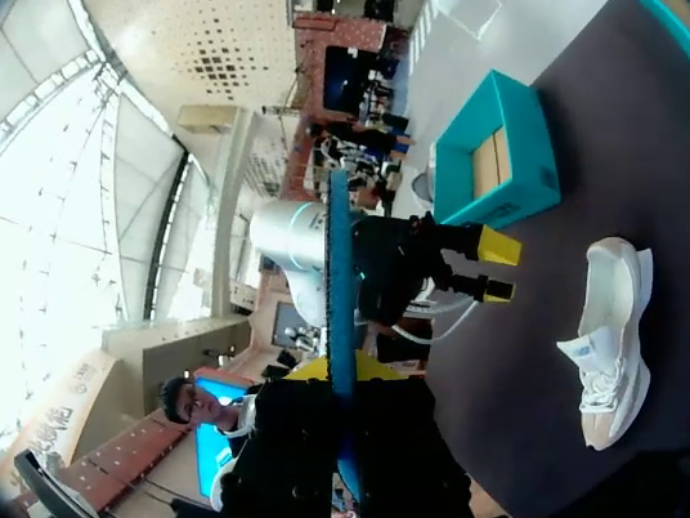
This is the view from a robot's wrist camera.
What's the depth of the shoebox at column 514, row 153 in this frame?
0.39m

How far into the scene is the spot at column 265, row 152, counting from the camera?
6.81m

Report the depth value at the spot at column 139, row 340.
4.87m

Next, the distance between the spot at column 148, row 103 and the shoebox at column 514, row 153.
9.44m

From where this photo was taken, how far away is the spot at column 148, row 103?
5.67m

